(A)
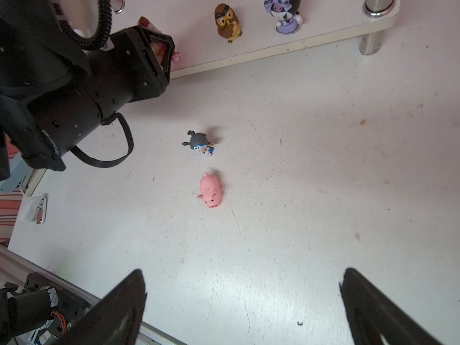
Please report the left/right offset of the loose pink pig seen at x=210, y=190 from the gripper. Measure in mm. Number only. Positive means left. 50
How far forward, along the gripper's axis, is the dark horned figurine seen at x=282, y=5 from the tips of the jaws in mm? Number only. 218
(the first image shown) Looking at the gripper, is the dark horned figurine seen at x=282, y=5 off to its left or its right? right
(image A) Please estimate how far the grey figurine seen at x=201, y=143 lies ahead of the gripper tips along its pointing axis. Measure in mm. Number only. 249
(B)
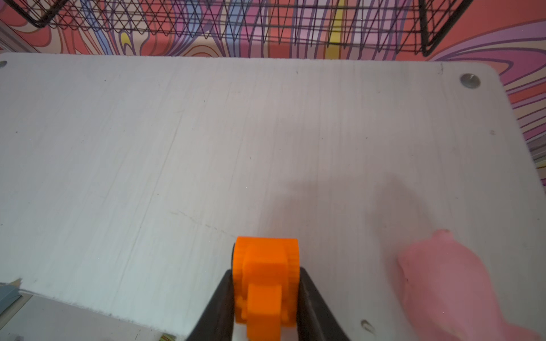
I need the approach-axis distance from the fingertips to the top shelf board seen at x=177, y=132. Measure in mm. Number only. 92
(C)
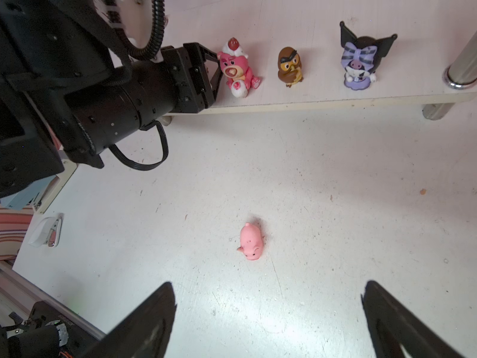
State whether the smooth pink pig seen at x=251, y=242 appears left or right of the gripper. left
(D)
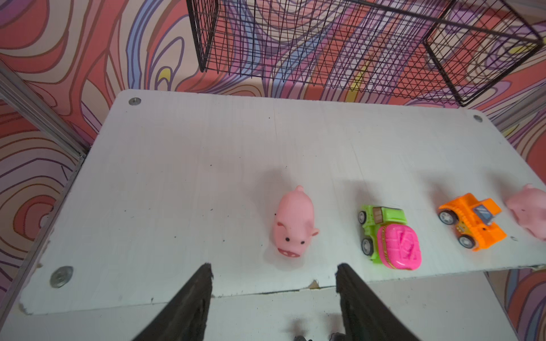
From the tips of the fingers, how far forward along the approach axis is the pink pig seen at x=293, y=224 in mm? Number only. 45
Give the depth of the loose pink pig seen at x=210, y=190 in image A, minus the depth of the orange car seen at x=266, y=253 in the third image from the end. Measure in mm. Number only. 245
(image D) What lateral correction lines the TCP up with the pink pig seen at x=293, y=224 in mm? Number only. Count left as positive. -14
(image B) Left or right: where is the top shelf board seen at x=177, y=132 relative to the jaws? left
